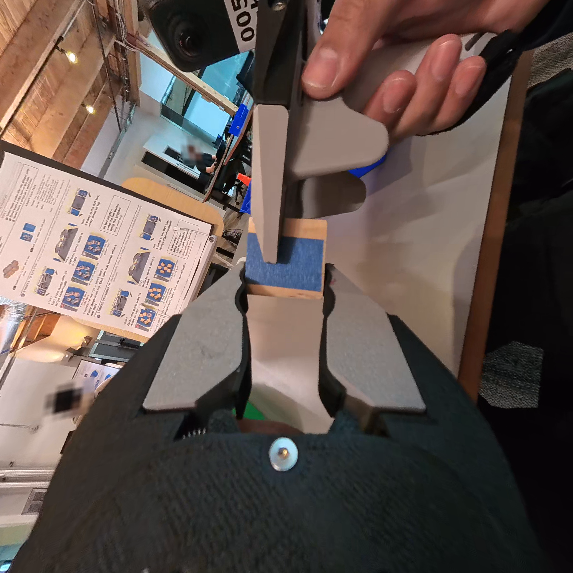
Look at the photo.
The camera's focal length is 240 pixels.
Q: Give me the depth of the point at (x=464, y=183). Report lengths in meters. Round it. Number only.
A: 0.21
Q: Give me the depth of the point at (x=538, y=415). Report lengths in meters. Round it. Number only.
A: 0.28
Q: Give me the depth of the point at (x=36, y=504). Report lengths in meters. Round it. Number only.
A: 1.51
